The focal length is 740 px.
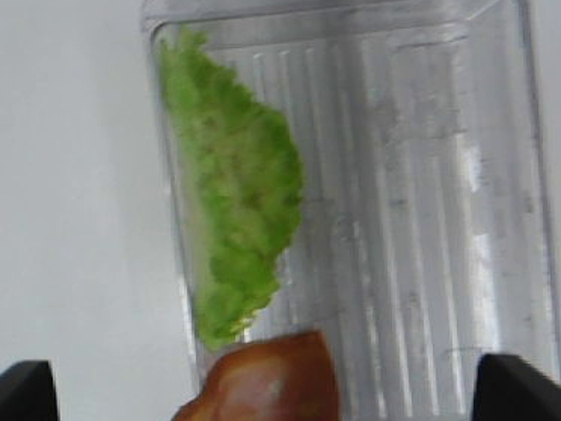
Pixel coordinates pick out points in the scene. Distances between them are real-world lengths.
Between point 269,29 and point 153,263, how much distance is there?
0.355ft

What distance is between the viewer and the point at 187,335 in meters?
0.31

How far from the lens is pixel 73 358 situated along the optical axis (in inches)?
12.31

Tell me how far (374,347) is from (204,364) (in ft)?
0.24

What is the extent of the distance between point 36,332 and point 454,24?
0.706 ft

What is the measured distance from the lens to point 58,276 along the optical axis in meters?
0.31

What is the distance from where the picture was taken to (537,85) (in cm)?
31.1

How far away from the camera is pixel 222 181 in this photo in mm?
290

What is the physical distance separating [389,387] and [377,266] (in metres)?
0.05

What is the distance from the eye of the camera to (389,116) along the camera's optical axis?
31.0 cm

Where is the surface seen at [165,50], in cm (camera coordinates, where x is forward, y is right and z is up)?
(24.1, -3.7, 5.2)

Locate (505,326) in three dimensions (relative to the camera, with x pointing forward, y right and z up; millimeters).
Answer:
(317, 95, -49)

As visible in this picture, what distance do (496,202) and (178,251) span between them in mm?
134

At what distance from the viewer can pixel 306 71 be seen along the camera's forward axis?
307 millimetres

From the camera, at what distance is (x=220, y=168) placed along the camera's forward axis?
0.29 meters

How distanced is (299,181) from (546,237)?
107 mm

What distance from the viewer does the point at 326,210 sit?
0.31 meters

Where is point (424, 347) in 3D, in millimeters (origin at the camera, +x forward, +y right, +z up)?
(318, 61, -58)
